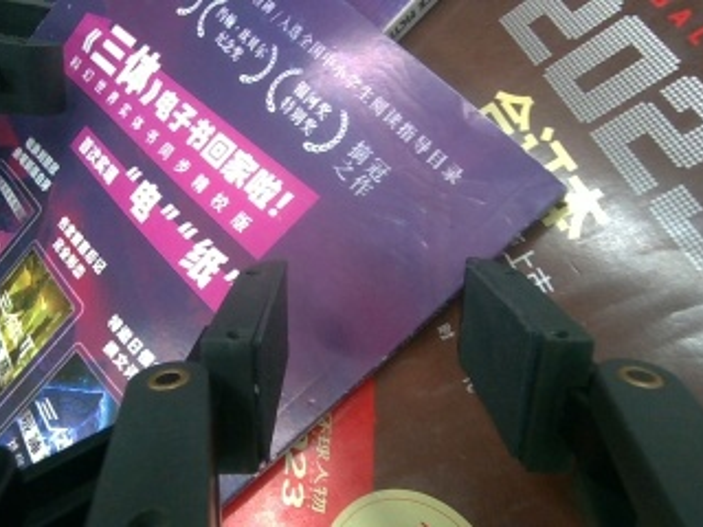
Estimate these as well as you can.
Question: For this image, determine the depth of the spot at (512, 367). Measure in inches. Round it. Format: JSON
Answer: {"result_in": 3}

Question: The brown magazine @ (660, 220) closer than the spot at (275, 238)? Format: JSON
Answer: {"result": true}

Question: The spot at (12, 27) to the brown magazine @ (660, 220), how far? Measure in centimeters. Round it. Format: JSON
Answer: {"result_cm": 23}

